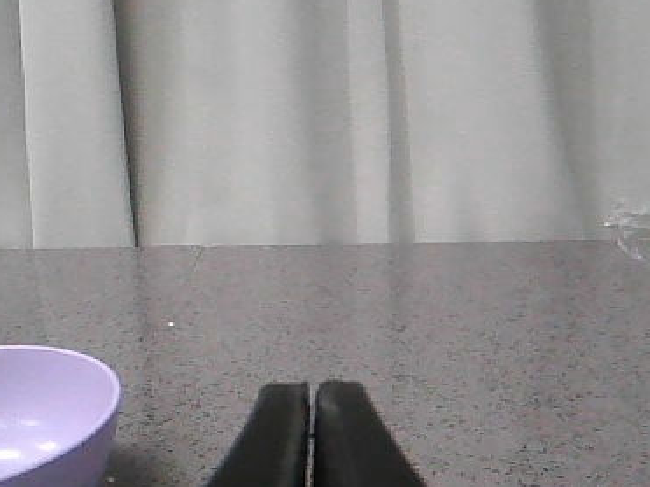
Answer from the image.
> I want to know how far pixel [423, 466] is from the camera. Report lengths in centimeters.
approximately 41.7cm
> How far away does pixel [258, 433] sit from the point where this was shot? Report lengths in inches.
approximately 4.0in
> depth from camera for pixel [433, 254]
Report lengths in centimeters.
approximately 76.6cm
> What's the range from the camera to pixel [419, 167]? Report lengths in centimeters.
approximately 80.7cm
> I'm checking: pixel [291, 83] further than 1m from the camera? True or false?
false
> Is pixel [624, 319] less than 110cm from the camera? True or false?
true
